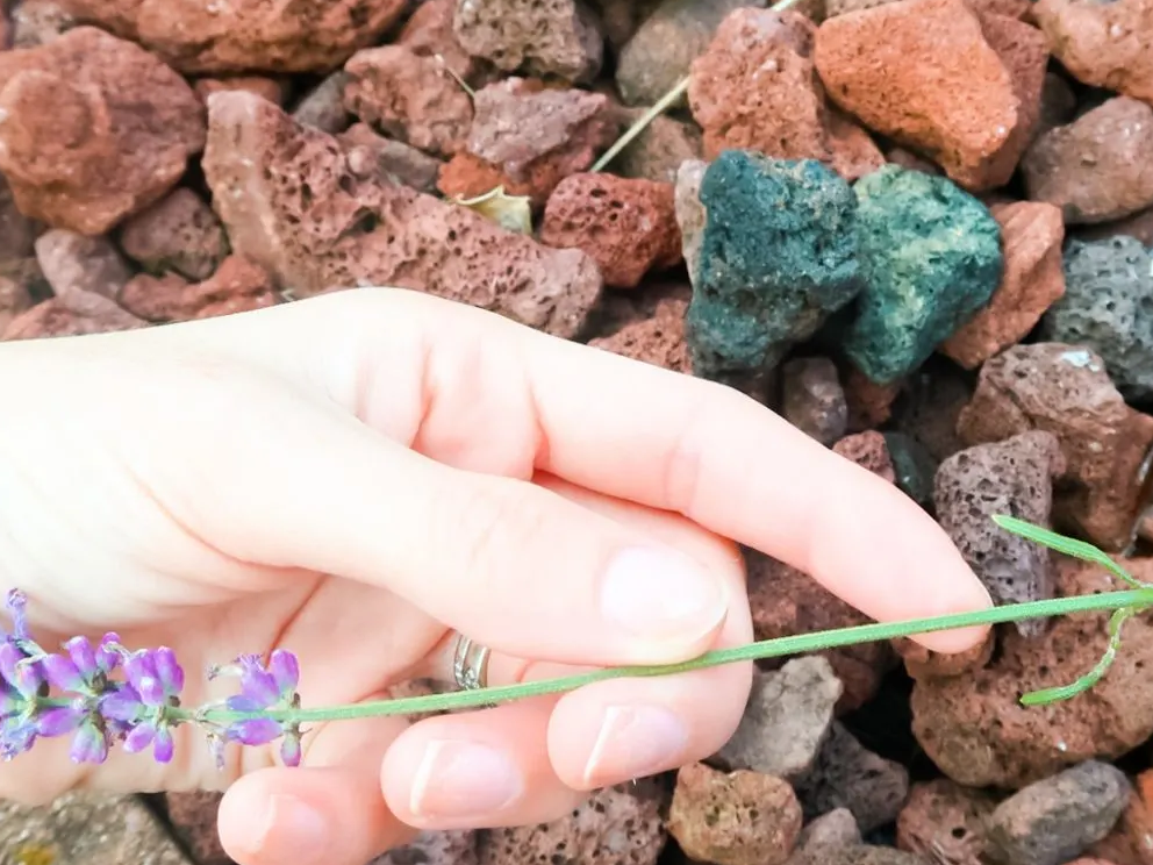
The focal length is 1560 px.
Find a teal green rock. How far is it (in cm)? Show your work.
Location: (767, 259)
Endpoints: (728, 371), (802, 162)
Span in pixels = √((802 - 728)² + (371 - 162)²) = 222 px
Real span ≈ 3.5 cm
Depth = focal length · real span / span in pixels = 1560 · 3.5 / 222 = 24.6 cm
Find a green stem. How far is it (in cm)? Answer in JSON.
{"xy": [879, 636], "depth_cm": 18.6}
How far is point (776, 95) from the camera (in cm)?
27.8
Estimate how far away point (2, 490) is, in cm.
20.0
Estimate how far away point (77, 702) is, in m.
0.16
